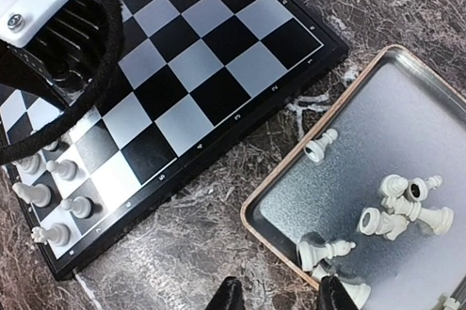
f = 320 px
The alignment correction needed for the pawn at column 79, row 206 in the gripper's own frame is 5.5 in left and 1.8 in down.
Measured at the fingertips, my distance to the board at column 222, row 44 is 7.1 in.
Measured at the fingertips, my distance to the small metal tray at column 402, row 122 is 6.5 in.
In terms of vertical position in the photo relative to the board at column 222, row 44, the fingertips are further down.
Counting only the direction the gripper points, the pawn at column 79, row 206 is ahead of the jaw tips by 3.4 in.
